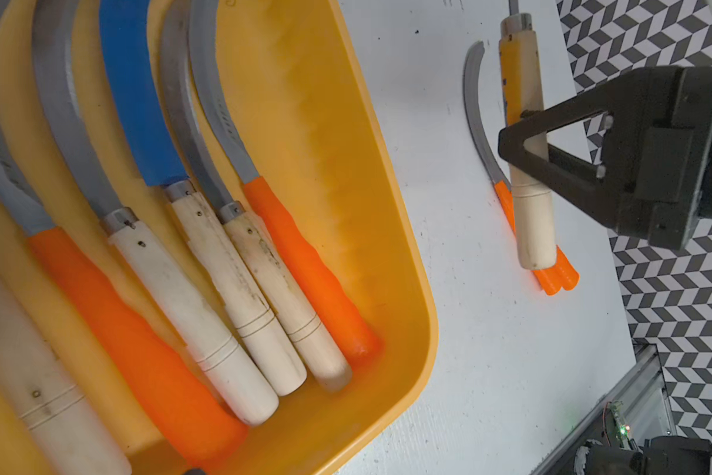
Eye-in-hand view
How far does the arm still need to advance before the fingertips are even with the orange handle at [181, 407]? Something like 9.2cm.
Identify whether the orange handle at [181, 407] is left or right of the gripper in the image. Left.
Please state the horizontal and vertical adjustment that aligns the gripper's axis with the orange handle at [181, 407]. Go 10.4cm to the left and 8.1cm down.
